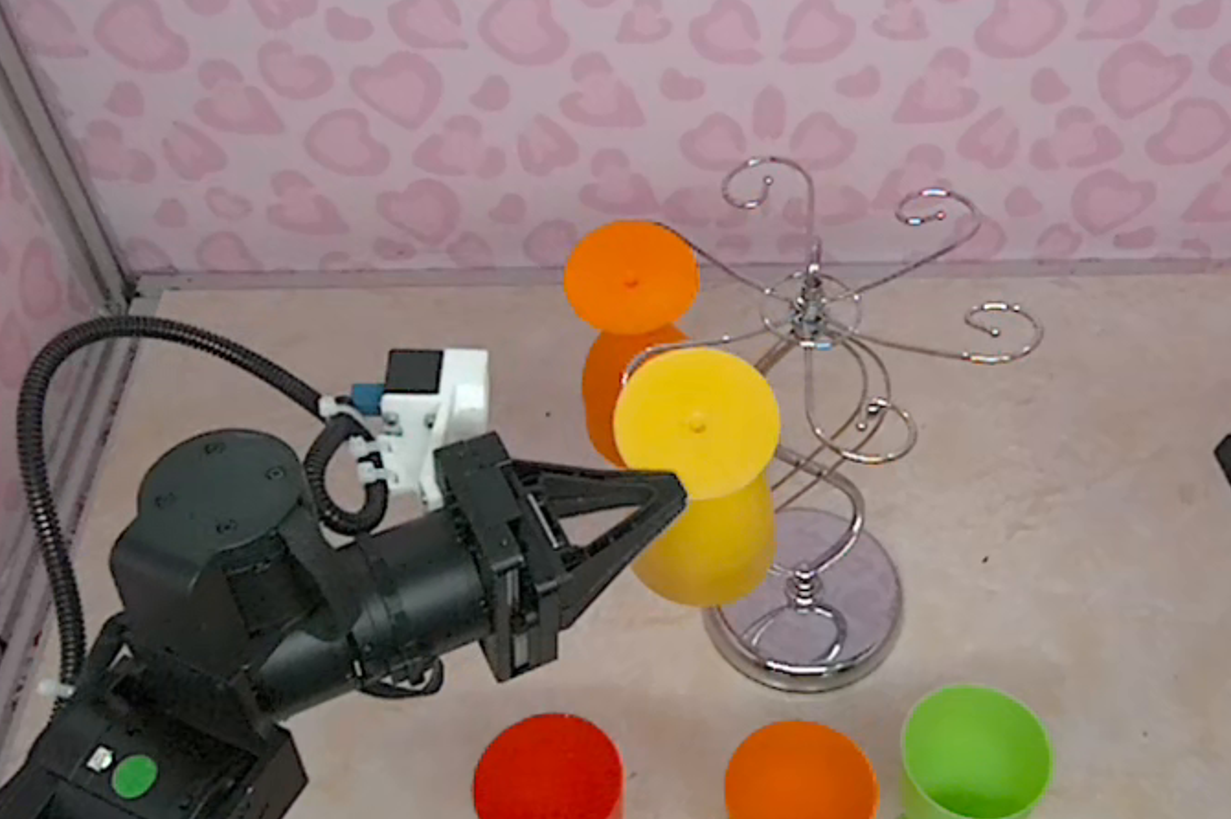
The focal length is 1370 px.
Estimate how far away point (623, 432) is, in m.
0.623
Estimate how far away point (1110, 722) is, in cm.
95.3
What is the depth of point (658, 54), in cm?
109.1
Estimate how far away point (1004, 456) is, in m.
1.109
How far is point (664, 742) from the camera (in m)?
0.953
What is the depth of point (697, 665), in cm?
99.0
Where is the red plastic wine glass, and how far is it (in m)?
(552, 790), 0.788 m
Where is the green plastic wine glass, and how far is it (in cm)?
(974, 762), 82.4 cm
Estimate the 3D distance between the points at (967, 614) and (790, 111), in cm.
43.3
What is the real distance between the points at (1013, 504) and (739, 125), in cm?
38.3
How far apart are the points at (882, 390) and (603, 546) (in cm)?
30.2
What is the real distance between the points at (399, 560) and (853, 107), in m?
0.704
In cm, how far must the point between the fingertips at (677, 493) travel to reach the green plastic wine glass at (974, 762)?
32.8
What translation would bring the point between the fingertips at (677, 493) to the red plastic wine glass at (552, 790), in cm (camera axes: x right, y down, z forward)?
-7.5, 18.3, 17.8
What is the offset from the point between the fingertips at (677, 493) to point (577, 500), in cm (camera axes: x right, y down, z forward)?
-4.4, 0.3, -0.4
